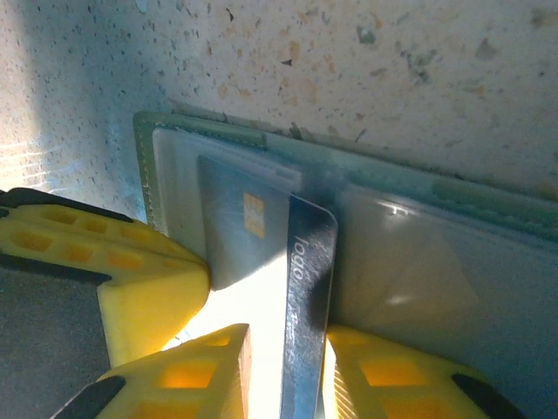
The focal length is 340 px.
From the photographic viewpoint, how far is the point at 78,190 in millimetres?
219

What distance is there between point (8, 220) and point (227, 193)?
6.4 cm

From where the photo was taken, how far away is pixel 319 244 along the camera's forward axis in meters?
0.079

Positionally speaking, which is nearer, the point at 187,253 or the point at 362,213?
the point at 362,213

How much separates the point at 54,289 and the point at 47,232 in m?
0.024

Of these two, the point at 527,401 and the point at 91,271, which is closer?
the point at 527,401

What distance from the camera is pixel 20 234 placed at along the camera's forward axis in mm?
94

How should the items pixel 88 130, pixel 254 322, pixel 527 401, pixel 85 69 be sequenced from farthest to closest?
pixel 88 130
pixel 85 69
pixel 254 322
pixel 527 401

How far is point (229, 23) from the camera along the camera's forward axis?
8.5 cm

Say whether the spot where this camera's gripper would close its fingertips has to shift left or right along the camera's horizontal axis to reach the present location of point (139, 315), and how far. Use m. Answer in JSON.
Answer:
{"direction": "left", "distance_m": 0.041}

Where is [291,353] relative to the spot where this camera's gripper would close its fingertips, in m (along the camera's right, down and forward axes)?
(0.002, 0.006, 0.006)

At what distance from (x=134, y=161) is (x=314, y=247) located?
0.338ft

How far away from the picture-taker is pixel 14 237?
0.092 metres

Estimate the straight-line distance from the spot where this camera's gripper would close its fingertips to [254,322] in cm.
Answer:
2.0

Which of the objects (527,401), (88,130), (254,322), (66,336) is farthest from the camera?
(88,130)

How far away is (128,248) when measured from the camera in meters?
0.106

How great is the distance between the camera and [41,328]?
8.5 cm

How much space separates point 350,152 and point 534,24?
3.5cm

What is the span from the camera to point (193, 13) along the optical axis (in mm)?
93

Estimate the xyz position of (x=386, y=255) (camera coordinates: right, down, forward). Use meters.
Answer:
(0.023, 0.009, 0.072)

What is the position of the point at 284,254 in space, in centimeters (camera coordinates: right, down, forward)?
(0.1, 1.1, 9.0)

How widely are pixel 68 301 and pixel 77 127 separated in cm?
13.2

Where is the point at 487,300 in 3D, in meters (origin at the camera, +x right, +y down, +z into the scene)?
(0.038, 0.016, 0.061)

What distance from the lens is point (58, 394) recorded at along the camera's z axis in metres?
0.092

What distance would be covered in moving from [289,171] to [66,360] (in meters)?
0.077

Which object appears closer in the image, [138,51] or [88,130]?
[138,51]

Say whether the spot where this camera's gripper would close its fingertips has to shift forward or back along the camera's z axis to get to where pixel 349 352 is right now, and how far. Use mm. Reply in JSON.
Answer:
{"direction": "back", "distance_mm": 21}
